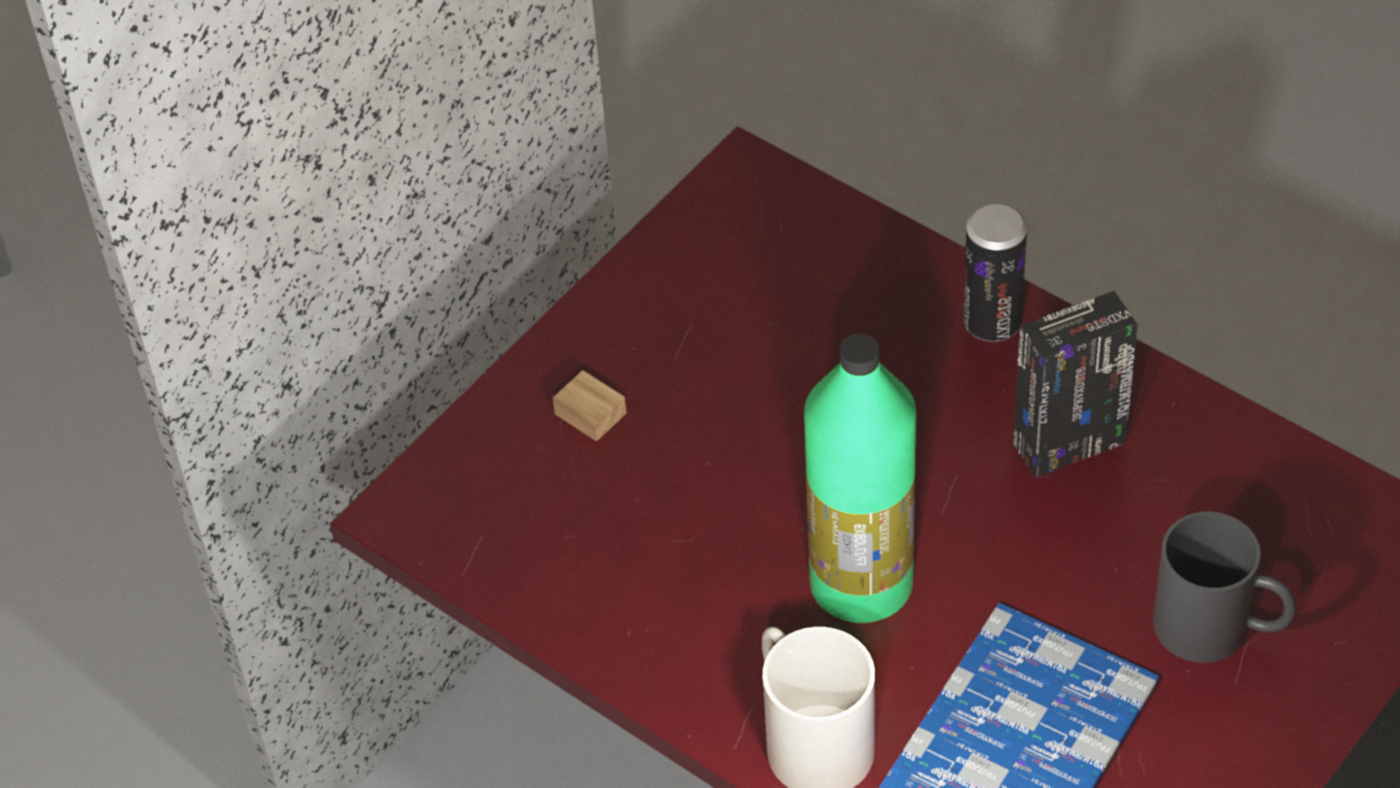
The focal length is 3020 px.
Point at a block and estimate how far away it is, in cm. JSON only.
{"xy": [589, 405], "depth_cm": 267.5}
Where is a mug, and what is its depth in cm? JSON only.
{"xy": [818, 690], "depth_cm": 247.4}
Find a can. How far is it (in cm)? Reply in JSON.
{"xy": [994, 272], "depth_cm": 264.9}
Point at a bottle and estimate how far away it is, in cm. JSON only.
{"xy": [860, 486], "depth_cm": 239.5}
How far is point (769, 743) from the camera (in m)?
2.43
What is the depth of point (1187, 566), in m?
2.53
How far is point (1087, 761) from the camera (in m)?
2.44
